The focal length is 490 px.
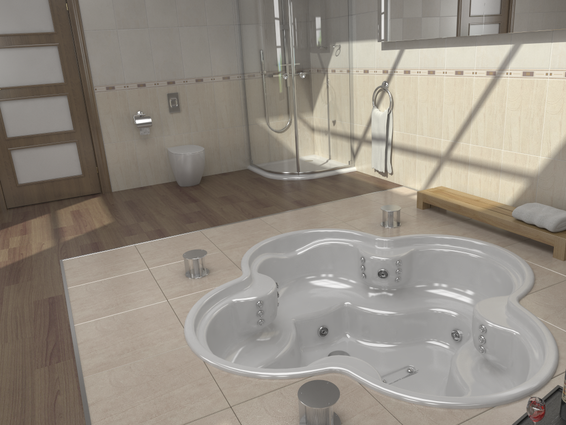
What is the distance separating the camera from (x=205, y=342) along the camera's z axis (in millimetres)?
2411

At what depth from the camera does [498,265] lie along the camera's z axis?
9.93 feet

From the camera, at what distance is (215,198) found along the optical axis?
4610 mm

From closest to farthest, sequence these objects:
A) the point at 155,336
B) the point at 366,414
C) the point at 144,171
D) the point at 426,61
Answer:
the point at 366,414, the point at 155,336, the point at 426,61, the point at 144,171

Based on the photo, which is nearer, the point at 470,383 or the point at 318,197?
the point at 470,383

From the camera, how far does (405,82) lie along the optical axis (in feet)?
14.2

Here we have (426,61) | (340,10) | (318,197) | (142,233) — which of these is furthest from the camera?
(340,10)

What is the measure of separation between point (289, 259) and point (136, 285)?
1111 millimetres

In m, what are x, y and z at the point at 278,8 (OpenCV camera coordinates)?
(-0.04, -1.93, 4.63)

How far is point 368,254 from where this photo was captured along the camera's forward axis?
3.29 meters

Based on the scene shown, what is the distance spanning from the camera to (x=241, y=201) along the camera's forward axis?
14.7 feet

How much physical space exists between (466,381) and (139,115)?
385 cm

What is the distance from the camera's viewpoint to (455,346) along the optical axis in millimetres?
3182

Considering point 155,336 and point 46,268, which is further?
point 46,268

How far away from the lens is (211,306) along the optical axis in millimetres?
2723

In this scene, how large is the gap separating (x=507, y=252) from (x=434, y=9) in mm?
1955

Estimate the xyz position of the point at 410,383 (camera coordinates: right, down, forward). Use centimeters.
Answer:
(76, 102, 292)

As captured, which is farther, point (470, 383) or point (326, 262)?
point (326, 262)

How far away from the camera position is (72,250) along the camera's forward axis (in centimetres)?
356

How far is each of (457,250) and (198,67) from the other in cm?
332

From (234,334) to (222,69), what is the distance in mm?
3333

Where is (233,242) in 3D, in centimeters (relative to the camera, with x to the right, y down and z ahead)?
(-36, 21, 353)

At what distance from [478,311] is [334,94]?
3.03 m
